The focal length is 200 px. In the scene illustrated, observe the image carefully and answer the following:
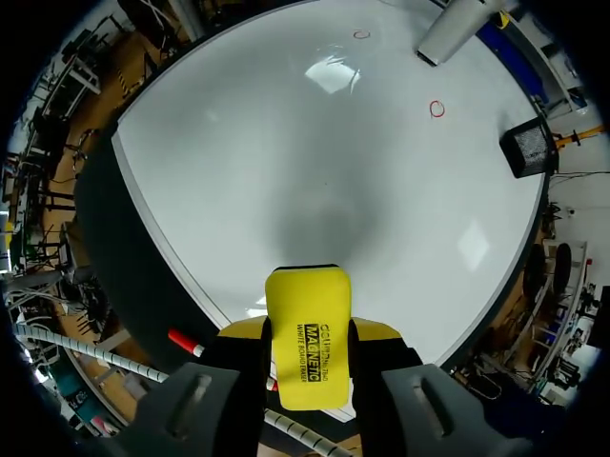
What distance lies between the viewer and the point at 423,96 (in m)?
0.182

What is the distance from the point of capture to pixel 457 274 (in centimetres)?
18.8

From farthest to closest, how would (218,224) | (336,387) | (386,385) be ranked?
(218,224)
(336,387)
(386,385)

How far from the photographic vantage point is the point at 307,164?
17.9 cm

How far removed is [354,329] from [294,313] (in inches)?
1.26

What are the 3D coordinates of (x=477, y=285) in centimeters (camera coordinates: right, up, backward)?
(22.0, -6.9, -19.0)

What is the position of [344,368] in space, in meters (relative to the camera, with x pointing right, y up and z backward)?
(0.019, -0.077, -0.094)

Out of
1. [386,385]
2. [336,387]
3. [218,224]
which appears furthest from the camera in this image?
[218,224]

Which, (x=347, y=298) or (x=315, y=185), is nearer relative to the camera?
(x=347, y=298)

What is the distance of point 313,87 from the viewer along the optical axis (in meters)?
0.178

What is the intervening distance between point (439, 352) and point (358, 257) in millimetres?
188

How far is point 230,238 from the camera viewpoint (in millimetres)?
178

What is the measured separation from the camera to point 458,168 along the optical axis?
0.185m

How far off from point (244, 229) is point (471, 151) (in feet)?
0.964

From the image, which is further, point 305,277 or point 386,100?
point 386,100

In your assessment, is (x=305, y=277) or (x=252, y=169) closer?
(x=305, y=277)

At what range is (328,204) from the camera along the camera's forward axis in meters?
0.181

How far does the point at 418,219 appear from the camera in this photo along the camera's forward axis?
0.184 metres

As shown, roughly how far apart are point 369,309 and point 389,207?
104 millimetres

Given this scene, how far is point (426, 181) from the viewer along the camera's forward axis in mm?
184

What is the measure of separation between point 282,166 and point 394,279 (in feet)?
0.506

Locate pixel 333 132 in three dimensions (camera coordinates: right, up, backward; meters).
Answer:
(0.023, 0.099, -0.179)

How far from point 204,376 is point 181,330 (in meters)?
0.188
